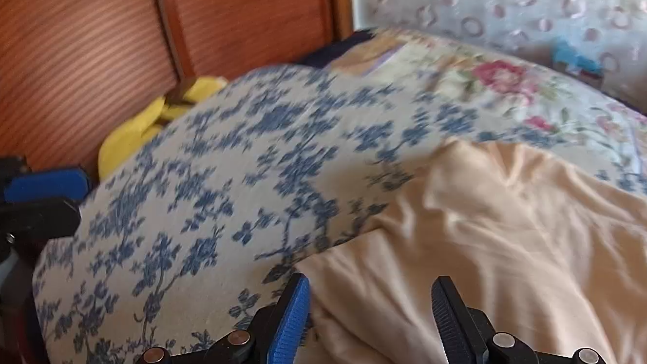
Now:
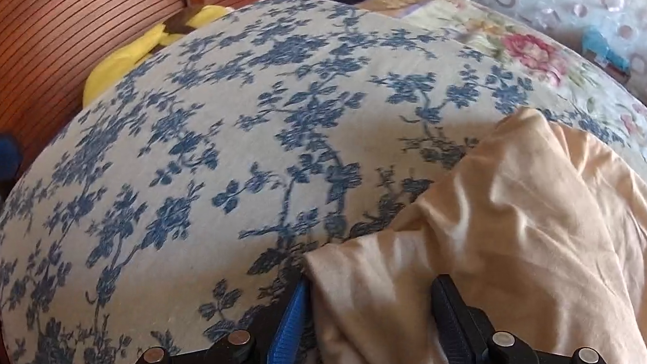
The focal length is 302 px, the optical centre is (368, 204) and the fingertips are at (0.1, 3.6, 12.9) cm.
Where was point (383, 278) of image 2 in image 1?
[349, 269]
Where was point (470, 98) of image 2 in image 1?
[421, 136]
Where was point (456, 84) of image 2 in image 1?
[410, 127]
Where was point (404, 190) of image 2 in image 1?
[369, 213]
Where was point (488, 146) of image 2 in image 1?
[422, 170]
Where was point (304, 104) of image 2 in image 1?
[293, 161]
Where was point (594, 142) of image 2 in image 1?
[526, 149]
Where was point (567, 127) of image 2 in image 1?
[502, 142]
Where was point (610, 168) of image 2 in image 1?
[545, 167]
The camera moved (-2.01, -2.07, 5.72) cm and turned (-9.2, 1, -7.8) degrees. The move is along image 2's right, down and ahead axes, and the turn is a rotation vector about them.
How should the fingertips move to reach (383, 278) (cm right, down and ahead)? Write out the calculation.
Same point in image 1: (349, 269)
Lens distortion: small
Without the rotation = (349, 269) rotated by (9.2, -1, 7.8) degrees = (339, 216)
Parallax in y = 216 − 278 = -62 px
Pixels from centre = 216 − 204 = 12 px
Depth = (focal length × move down − pixels from centre × move ahead) / parallax = (302 × (-2.07) − 12 × 5.72) / (-62) = (-625.14 − 68.64) / (-62) = -693.78 / (-62) = 11.2 cm
Right of the camera = (x − centre x) × depth / focal length = (383 − 368) × 11.2 / 302 = 0.6 cm
Down from the camera = (y − centre y) × depth / focal length = (278 − 204) × 11.2 / 302 = 2.7 cm
Offset = (right, down, depth) − fingertips = (0.6, 2.7, 11.2) − (0.1, 3.6, 12.9) = (0.5, -0.9, -1.7) cm
Between the fingers? maybe
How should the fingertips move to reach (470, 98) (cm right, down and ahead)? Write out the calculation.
Same point in image 1: (421, 136)
Lens distortion: too large to triangulate
Depth by eye ≈ 20.9 cm
Right of the camera ≈ 7.7 cm
Down from the camera ≈ -8.0 cm
Offset = (right, down, depth) − fingertips = (7.7, -8.0, 20.9) − (0.1, 3.6, 12.9) = (7.6, -11.6, 8.0) cm
Between the fingers? no
